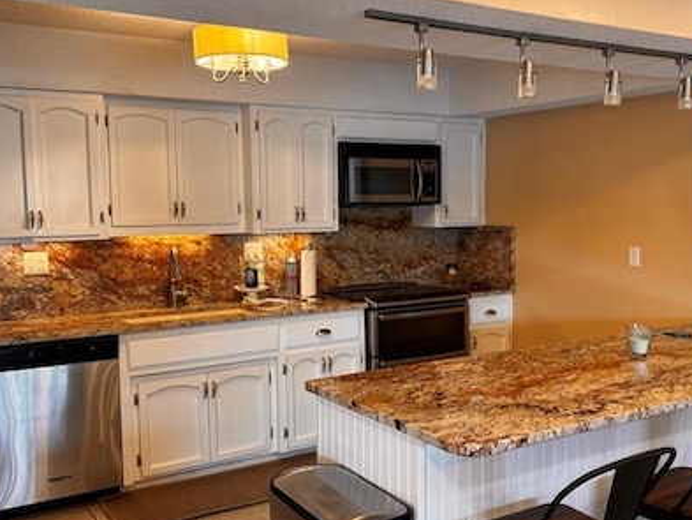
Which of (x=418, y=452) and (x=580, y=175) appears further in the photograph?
(x=580, y=175)

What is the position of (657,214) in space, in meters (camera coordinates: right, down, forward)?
(1.71, -0.25, 3.97)

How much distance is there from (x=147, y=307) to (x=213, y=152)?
100 centimetres

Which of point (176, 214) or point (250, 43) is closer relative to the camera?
point (250, 43)

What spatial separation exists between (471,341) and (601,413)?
2854 millimetres

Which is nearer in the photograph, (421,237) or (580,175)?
(580,175)

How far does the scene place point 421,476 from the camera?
2101 mm

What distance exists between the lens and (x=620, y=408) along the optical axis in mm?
2160

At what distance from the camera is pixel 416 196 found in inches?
195

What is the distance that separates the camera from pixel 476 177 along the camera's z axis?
207 inches

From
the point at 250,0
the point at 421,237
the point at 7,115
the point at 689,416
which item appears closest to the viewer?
the point at 250,0

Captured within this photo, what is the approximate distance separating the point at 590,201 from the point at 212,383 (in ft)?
8.01

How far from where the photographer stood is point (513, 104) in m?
4.46

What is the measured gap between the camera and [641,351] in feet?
9.33

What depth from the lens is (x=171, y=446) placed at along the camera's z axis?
13.3ft

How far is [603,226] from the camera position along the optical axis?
4.32 meters

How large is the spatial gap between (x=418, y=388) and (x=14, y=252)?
2.68m

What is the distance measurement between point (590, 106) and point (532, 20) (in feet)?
7.45

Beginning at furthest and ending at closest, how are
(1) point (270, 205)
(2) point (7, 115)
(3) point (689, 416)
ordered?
(1) point (270, 205), (2) point (7, 115), (3) point (689, 416)

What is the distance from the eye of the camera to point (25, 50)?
12.6ft

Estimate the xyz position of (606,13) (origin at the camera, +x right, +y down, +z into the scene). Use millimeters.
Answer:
(838, -792, 2340)

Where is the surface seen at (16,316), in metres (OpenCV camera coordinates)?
(-1.76, 0.30, 4.16)

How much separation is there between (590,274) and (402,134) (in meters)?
1.53
